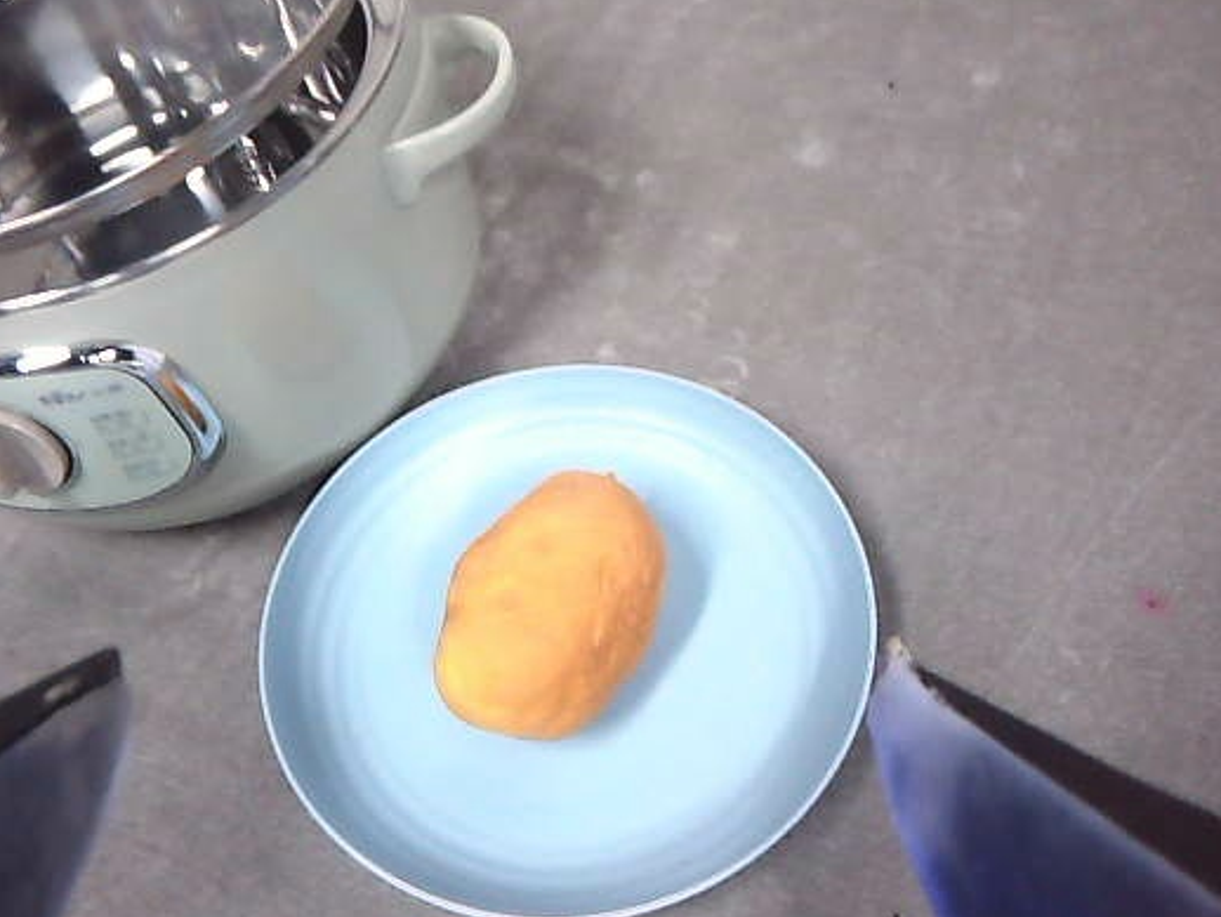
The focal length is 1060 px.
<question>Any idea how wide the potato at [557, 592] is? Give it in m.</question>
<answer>0.064 m</answer>
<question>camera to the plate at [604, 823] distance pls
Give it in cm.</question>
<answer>32.4 cm</answer>
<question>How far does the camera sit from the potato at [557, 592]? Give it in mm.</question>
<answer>311 mm</answer>
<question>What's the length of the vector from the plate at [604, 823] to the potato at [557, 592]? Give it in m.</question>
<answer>0.075 m</answer>
